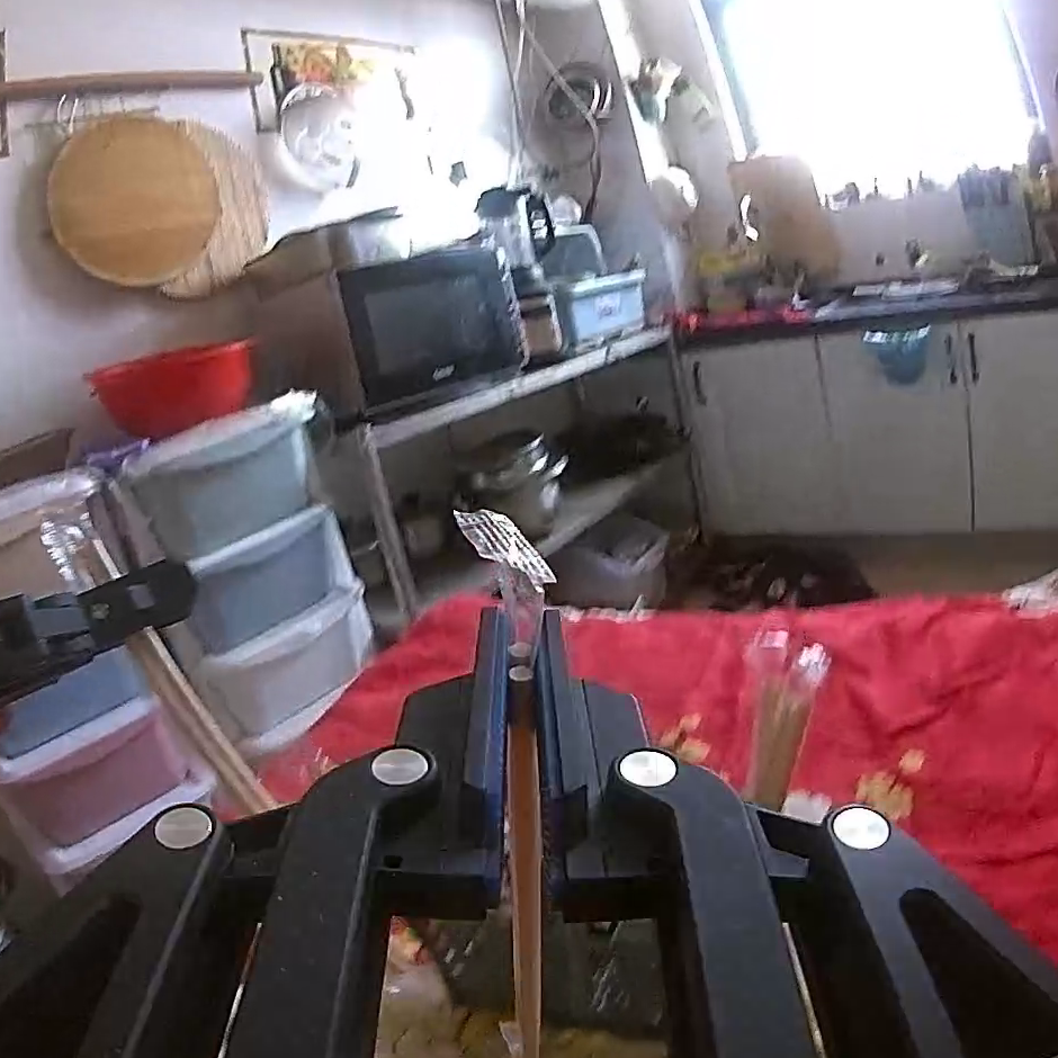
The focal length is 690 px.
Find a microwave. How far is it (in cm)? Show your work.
Position in the image: (385, 338)
Edges: (376, 262), (402, 410)
Size in pixels = √((402 - 376)² + (410 - 262)²) = 150 px
Actual size ≈ 26.6 cm
Depth = focal length · actual size / size in pixels = 690 · 26.6 / 150 = 122.4 cm
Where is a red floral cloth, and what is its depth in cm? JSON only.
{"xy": [1047, 740], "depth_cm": 33.7}
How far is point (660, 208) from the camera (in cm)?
215.8
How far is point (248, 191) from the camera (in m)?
1.325
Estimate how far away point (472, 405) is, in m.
1.293
